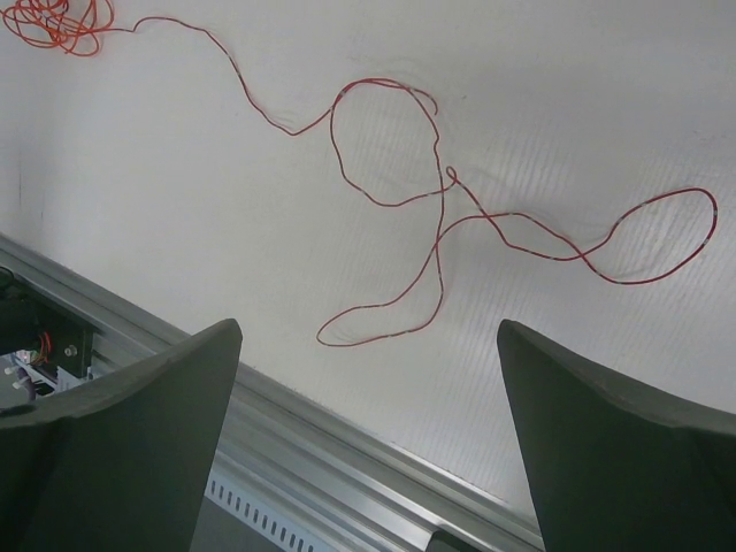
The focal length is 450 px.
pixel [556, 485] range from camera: 0.10 m
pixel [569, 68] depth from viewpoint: 0.27 m
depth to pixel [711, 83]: 0.25 m
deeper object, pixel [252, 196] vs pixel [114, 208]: pixel [114, 208]
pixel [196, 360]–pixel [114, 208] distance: 0.40 m
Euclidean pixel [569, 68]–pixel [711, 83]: 0.07 m
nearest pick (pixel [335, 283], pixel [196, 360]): pixel [196, 360]
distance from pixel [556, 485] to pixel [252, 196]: 0.33 m
